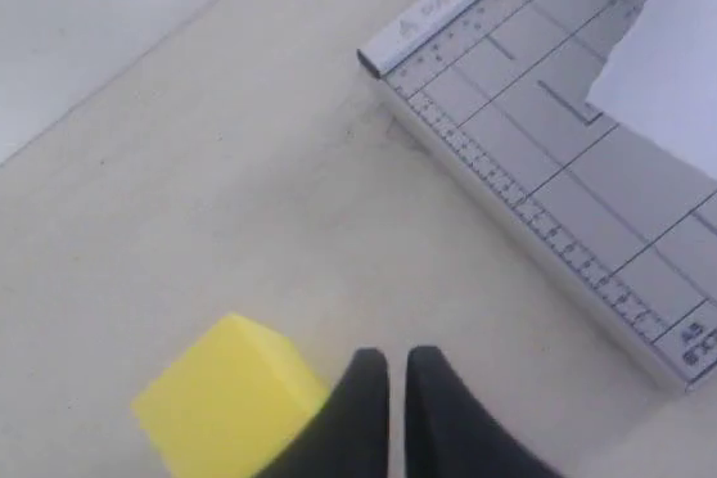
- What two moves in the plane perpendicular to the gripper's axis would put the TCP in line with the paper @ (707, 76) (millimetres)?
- 144 millimetres to the right, 52 millimetres up
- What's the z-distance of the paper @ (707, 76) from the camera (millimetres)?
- 276 millimetres
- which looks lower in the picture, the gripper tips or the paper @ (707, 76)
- The gripper tips
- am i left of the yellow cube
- No
